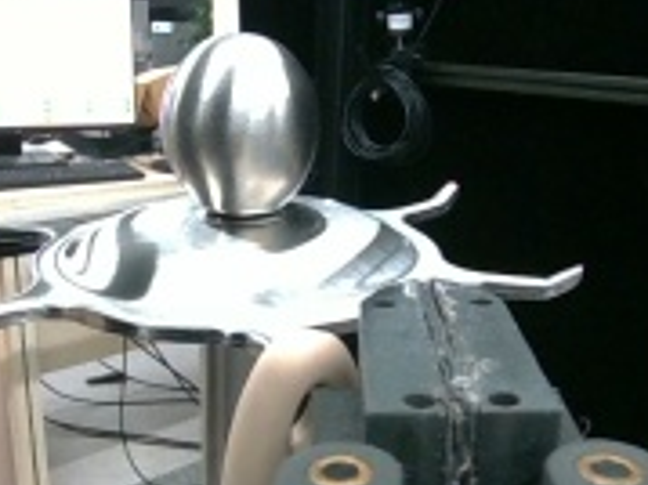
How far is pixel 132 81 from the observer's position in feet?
6.26

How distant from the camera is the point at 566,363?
1292 mm

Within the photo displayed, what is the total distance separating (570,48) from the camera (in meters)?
1.21

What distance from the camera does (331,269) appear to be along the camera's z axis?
0.486 ft

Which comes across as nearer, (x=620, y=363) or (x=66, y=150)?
(x=620, y=363)

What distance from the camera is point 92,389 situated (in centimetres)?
224.1

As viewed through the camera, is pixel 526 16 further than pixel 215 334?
Yes

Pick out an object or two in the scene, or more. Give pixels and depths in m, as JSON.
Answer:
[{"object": "keyboard", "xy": [30, 175], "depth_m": 1.637}]

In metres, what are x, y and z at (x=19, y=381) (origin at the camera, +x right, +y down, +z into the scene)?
(-0.629, 0.291, 1.644)

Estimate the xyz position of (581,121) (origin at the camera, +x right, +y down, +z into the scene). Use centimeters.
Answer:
(39.8, -18.6, 121.0)

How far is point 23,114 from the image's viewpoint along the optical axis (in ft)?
5.87

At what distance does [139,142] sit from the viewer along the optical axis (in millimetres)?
1973

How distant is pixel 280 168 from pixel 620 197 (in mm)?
1125

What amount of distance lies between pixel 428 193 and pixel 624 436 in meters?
0.53

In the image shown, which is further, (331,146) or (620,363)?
(331,146)

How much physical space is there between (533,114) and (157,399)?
1380 mm

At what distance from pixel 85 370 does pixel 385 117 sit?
138.7 centimetres

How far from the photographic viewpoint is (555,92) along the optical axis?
1.22 m
